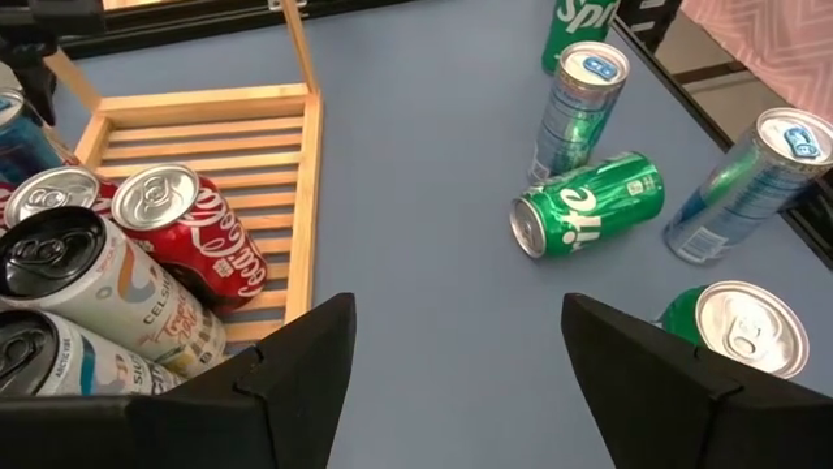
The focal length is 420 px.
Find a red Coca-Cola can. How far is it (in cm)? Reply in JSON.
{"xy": [175, 215], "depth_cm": 26.5}
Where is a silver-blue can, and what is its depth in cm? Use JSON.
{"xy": [778, 156], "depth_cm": 27.0}
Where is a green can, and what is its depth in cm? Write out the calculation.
Location: (579, 207)
Edges: (515, 233), (658, 176)
Size in pixels = √((658 − 515)² + (233 − 176)²) = 154 px
True size ≈ 12.8 cm
Distance from the camera = focal length × true size ÷ size in pixels = 420 × 12.8 ÷ 154 = 34.9 cm
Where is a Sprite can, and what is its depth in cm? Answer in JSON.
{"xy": [726, 317], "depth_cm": 22.3}
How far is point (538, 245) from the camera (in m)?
0.36
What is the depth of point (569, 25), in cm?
46.0
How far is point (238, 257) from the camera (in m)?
0.32
